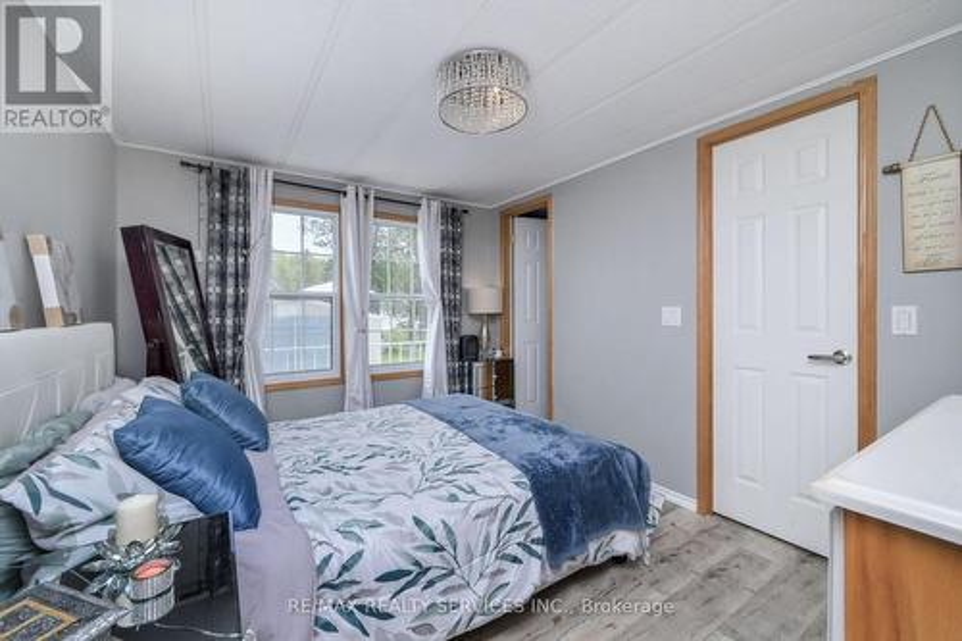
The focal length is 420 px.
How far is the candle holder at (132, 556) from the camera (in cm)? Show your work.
Edge pixels: (84, 589), (182, 526)
Real size ≈ 24.4 cm
Size in the image = sqrt((182 - 84)^2 + (589 - 526)^2) = 117 px
Depth = focal length * real size / size in the image = 420 * 24.4 / 117 = 87.6 cm
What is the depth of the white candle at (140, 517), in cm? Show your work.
Edge pixels: (139, 493), (139, 542)
Real size ≈ 10.7 cm
Size in the image = 542 - 493 = 49 px
Depth = focal length * real size / size in the image = 420 * 10.7 / 49 = 91.7 cm
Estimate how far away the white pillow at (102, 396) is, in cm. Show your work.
Edge pixels: (80, 410), (130, 378)
Real size ≈ 23.3 cm
Size in the image = sqrt((130 - 80)^2 + (410 - 378)^2) = 59 px
Depth = focal length * real size / size in the image = 420 * 23.3 / 59 = 165.9 cm
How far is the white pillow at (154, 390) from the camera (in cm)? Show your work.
Edge pixels: (121, 394), (180, 388)
Real size ≈ 26.6 cm
Size in the image = sqrt((180 - 121)^2 + (394 - 388)^2) = 59 px
Depth = focal length * real size / size in the image = 420 * 26.6 / 59 = 189.4 cm
